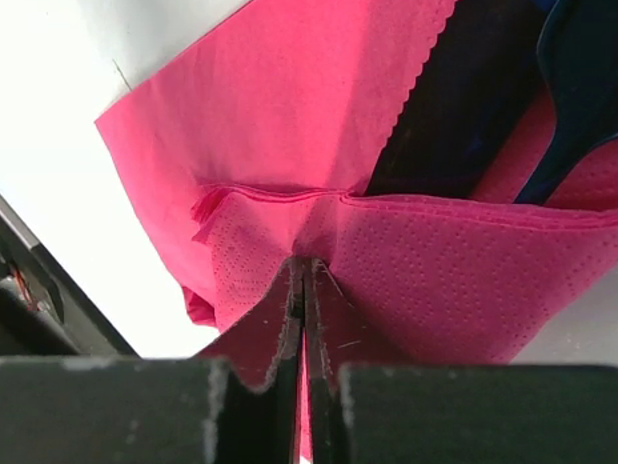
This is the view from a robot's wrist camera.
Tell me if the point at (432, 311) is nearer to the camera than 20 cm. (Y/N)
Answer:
Y
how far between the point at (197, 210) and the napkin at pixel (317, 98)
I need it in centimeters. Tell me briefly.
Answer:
The distance of the point at (197, 210) from the napkin at pixel (317, 98) is about 7.1 cm.
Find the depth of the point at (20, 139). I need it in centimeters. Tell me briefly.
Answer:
The estimated depth of the point at (20, 139) from the camera is 29.9 cm.
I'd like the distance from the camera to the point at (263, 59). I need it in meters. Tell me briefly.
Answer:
In this image, the depth of the point at (263, 59) is roughly 0.124 m.
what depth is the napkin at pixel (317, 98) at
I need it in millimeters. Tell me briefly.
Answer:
The napkin at pixel (317, 98) lies at roughly 119 mm from the camera.
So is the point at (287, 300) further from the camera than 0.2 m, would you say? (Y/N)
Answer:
N
